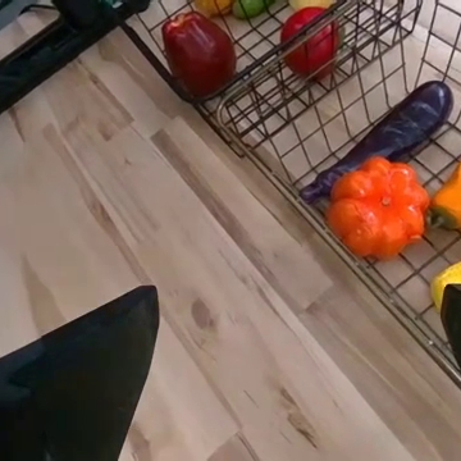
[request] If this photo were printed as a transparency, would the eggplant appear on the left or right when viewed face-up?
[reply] Right.
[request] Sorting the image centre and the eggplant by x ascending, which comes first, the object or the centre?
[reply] The centre.
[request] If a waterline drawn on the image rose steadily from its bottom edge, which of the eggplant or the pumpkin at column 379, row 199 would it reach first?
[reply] The pumpkin.
